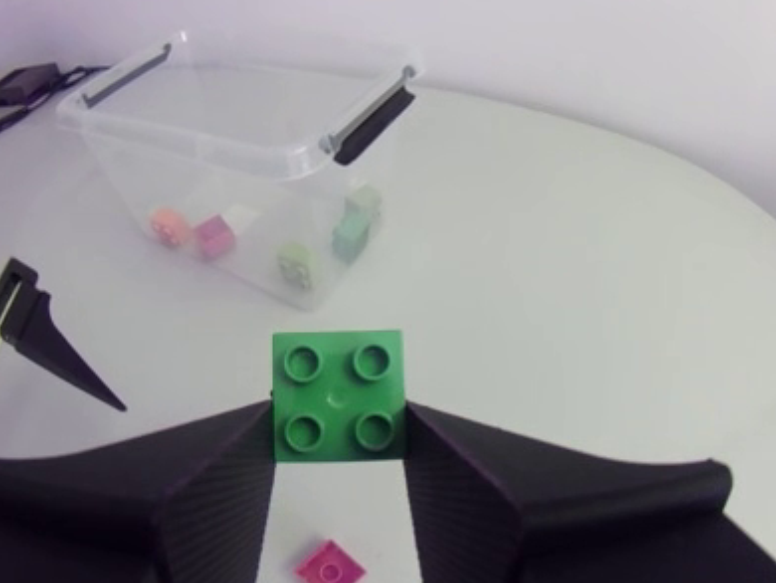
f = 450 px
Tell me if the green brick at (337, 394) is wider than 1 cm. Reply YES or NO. YES.
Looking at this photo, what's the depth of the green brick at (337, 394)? About 4.3 in.
